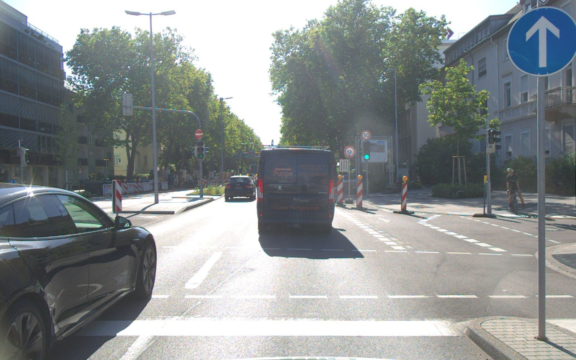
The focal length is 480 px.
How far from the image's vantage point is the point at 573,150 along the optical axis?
28.6 metres

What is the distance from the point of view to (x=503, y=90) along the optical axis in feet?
123

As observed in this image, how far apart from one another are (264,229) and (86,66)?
166ft

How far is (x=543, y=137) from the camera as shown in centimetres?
3197

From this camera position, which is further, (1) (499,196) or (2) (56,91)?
(2) (56,91)

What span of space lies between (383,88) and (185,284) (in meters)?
42.8

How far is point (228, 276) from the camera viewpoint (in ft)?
24.6

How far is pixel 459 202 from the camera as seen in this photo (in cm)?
2365

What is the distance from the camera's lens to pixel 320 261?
29.0ft

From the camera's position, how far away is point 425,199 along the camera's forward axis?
26710 millimetres

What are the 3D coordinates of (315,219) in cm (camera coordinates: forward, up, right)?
(1213, -102, 56)

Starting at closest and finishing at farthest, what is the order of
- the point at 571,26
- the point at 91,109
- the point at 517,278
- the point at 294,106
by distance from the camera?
the point at 571,26 → the point at 517,278 → the point at 294,106 → the point at 91,109

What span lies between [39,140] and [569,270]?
55.3 metres

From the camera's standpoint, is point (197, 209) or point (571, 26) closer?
point (571, 26)

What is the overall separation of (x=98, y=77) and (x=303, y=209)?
46.7 metres

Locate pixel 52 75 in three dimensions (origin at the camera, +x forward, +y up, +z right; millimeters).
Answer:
(57029, 11447, -28262)

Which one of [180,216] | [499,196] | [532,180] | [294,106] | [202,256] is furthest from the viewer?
[294,106]

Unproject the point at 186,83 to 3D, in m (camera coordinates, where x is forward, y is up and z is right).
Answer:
(61.54, 11.31, -13.54)

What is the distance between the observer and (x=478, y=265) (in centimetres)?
872

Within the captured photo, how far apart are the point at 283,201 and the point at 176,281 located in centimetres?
531

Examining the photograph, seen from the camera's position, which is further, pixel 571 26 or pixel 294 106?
pixel 294 106

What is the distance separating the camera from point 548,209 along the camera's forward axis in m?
19.6

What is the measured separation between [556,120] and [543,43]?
2967 centimetres
